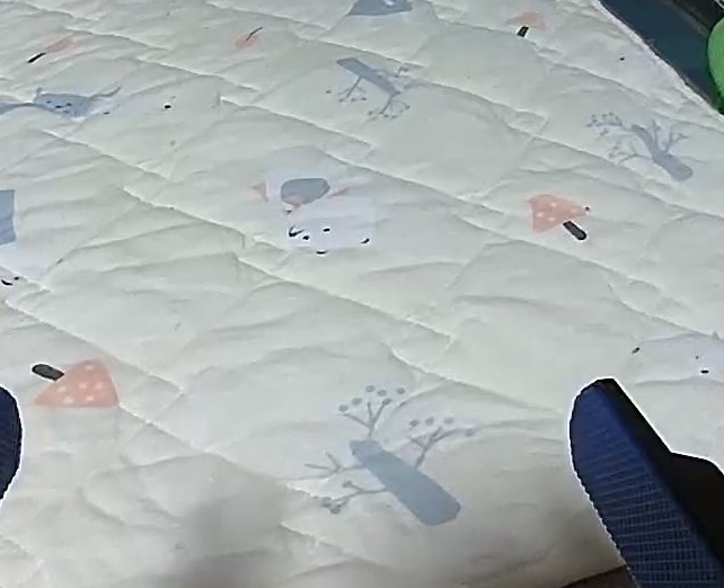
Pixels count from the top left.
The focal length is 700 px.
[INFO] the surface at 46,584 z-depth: 18.6 centimeters
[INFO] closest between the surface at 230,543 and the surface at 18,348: The surface at 230,543
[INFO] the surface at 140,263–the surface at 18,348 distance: 6.2 centimeters
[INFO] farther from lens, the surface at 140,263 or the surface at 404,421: The surface at 140,263
